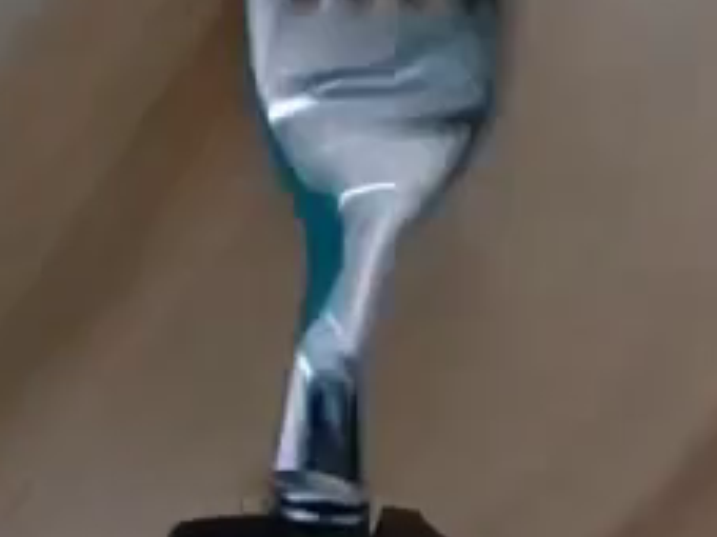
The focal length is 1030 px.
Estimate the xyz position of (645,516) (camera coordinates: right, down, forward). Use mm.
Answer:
(36, 31, 127)

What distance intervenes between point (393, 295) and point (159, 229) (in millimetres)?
27

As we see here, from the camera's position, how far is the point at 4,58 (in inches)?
4.28

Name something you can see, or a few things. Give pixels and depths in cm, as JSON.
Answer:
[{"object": "red-handled fork", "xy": [358, 162], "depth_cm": 11.0}]

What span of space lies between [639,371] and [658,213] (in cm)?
1.9

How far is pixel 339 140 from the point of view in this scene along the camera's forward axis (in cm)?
11.0

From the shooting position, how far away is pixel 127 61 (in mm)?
110

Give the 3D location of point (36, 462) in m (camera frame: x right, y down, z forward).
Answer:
(-0.038, 0.023, 0.116)

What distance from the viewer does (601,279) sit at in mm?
121

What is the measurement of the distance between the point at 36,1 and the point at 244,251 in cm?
3.4

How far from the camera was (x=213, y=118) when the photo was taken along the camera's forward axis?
112 millimetres

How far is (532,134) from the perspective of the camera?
0.385 ft

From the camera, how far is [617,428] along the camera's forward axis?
0.408 ft

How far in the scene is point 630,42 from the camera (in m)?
0.117
